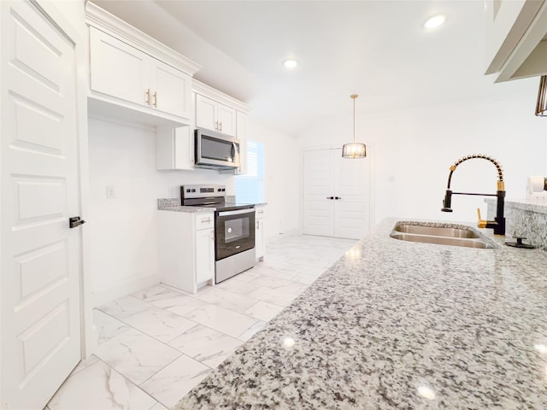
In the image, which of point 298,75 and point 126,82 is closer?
point 126,82

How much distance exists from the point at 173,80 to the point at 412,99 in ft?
13.0

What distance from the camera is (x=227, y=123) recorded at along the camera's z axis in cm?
339

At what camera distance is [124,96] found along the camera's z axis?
2039mm

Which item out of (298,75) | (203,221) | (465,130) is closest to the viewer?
(203,221)

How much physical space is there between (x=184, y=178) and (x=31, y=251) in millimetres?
2029

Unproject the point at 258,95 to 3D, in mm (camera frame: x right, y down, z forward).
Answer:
(-235, -1727, 3877)

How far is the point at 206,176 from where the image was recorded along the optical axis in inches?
138

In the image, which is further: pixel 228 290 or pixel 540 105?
pixel 228 290

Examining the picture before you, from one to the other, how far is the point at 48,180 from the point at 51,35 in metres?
0.80

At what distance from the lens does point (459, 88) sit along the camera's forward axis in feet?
12.8

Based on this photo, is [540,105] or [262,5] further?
[262,5]

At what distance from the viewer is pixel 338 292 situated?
64 centimetres

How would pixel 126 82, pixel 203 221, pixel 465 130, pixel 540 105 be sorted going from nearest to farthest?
pixel 540 105 → pixel 126 82 → pixel 203 221 → pixel 465 130

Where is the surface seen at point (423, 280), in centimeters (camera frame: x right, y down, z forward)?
(43, 22, 71)

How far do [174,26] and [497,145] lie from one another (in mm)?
5064

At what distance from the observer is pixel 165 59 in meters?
2.37

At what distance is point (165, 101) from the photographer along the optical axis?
7.80 ft

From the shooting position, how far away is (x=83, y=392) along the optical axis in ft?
4.57

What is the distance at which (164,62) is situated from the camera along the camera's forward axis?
2.38 meters

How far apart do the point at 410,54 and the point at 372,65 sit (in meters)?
0.44

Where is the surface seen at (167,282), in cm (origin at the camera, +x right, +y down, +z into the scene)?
(-123, 90, 286)

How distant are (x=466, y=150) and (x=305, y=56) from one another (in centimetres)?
342
